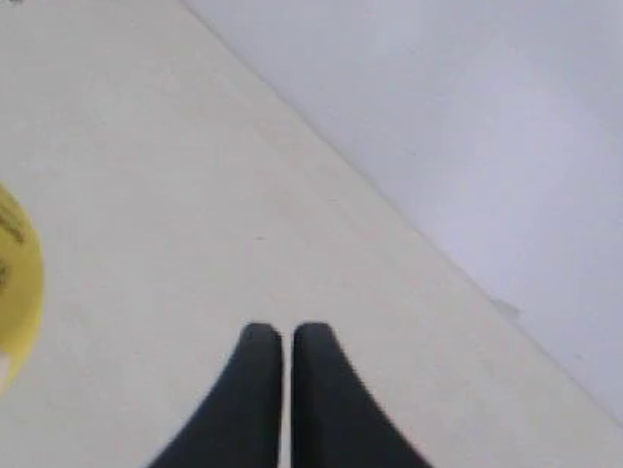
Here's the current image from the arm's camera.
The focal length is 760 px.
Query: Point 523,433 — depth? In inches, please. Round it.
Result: 20
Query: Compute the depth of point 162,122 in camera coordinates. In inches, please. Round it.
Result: 24
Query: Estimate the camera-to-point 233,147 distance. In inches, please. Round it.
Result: 24
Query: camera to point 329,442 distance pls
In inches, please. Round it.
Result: 3
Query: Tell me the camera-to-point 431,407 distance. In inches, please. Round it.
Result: 20
